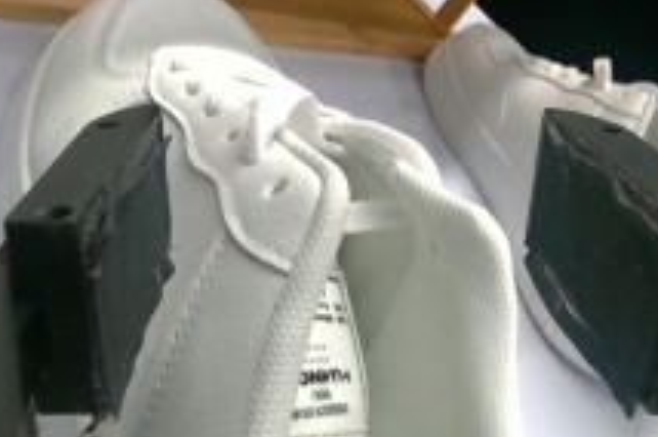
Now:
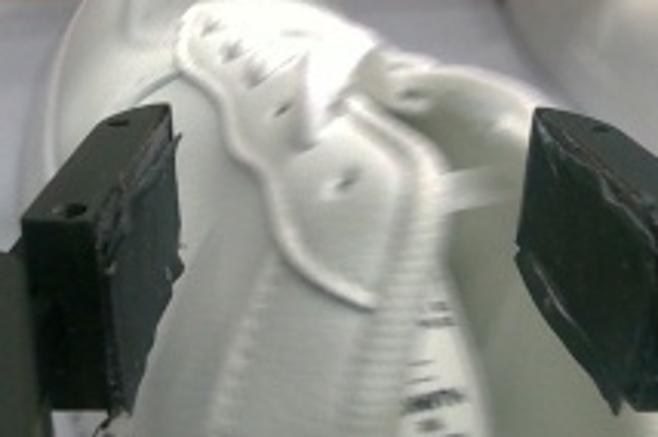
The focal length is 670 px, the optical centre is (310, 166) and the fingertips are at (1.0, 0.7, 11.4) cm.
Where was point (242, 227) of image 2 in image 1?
[198, 220]
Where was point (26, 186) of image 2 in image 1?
out of view
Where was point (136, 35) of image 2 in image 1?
[111, 66]
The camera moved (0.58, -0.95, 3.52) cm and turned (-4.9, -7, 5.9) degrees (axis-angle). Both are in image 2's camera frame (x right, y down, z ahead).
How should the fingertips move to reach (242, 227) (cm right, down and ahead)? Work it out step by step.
In image 1: (198, 220)
Lens distortion: small
Without the rotation = (198, 220) rotated by (4.9, 7, -5.9) degrees = (284, 169)
Parallax in y = 169 − 227 = -58 px
Pixels from centre = 169 − 166 = 3 px
Depth = (focal length × move down − pixels from centre × move ahead) ÷ parallax = (670 × (-0.95) − 3 × 3.52) ÷ (-58) = (-636.5 − 10.56) ÷ (-58) = -647.06 ÷ (-58) = 11.2 cm
Right of the camera = (x − centre x) × depth ÷ focal length = (242 − 310) × 11.2 ÷ 670 = -1.1 cm
Down from the camera = (y − centre y) × depth ÷ focal length = (227 − 166) × 11.2 ÷ 670 = 1.0 cm
Offset = (right, down, depth) − fingertips = (-1.1, 1.0, 11.2) − (1.0, 0.7, 11.4) = (-2.1, 0.3, -0.2) cm
Would the fingertips close on that exact spot? maybe
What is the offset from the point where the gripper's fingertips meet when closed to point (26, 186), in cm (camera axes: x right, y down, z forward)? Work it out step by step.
In image 1: out of view, so can't triangulate
Estimated depth ≈ 18.1 cm
Right of the camera = (x − centre x) × depth ÷ focal length = (26 − 310) × 18.1 ÷ 670 = -7.7 cm
Down from the camera = (y − centre y) × depth ÷ focal length = (186 − 166) × 18.1 ÷ 670 = 0.5 cm
Offset = (right, down, depth) − fingertips = (-7.7, 0.5, 18.1) − (1.0, 0.7, 11.4) = (-8.7, -0.2, 6.7) cm
Would the fingertips close on that exact spot? no
